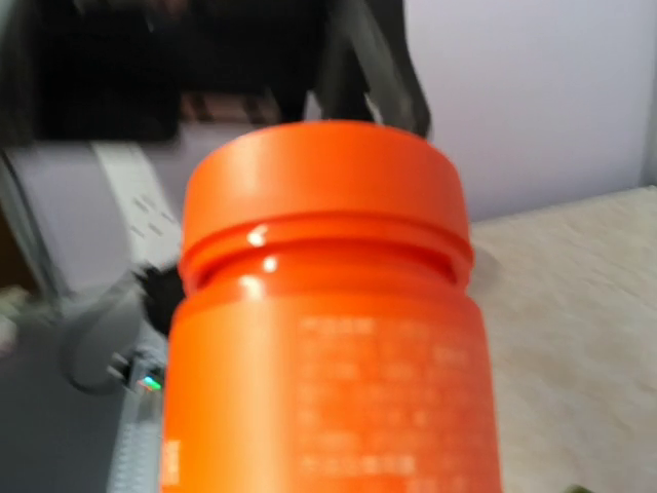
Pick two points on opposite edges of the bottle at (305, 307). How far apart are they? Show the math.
Actual span ≈ 4.3 cm
Edges: (179, 307), (476, 307)
Apparent span = 476 - 179 = 297 px
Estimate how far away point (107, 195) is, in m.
0.73
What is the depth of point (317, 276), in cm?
6.4
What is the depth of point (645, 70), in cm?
75.3
